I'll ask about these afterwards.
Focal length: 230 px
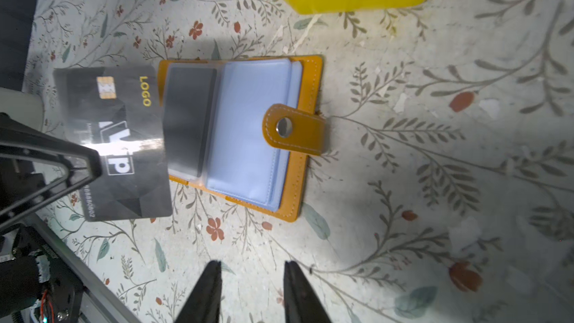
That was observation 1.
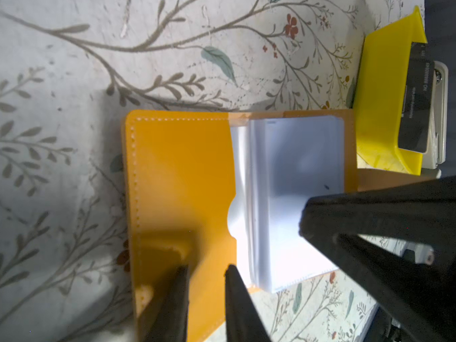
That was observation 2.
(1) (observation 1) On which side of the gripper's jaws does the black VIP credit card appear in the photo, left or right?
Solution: Left
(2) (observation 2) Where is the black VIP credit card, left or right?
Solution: Right
